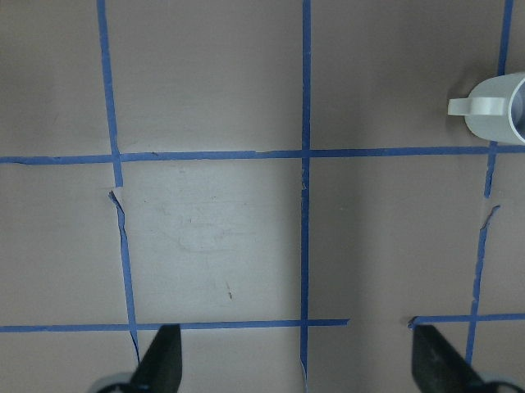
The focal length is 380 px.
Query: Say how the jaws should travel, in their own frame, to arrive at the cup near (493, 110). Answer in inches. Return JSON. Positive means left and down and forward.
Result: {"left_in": -8.8, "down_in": -4.8, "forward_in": 9.9}
